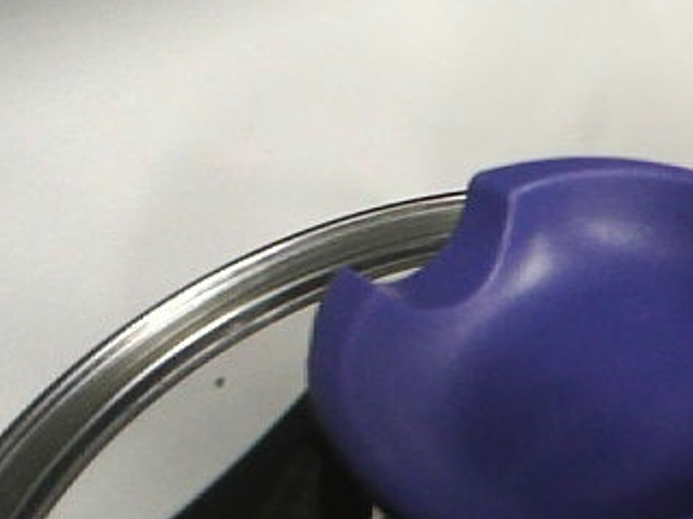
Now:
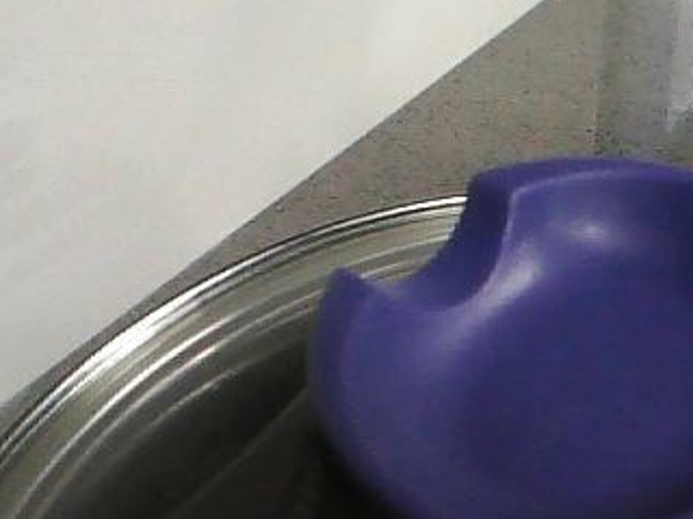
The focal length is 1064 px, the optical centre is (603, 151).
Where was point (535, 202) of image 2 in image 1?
moved
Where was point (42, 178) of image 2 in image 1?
hidden
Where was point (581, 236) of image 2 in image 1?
moved
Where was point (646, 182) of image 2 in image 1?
moved
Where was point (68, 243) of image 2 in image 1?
hidden
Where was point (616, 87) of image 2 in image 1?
out of view
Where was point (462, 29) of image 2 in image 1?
out of view
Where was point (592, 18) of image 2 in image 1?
out of view
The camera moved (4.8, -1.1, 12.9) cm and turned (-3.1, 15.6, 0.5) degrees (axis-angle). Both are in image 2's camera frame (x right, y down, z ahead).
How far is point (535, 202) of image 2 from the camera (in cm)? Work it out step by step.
Same point in image 1: it moved, so can't triangulate
Estimated depth: about 12.1 cm
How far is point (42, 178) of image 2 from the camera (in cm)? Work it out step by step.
Same point in image 1: hidden, so can't triangulate
Estimated depth: about 36.2 cm
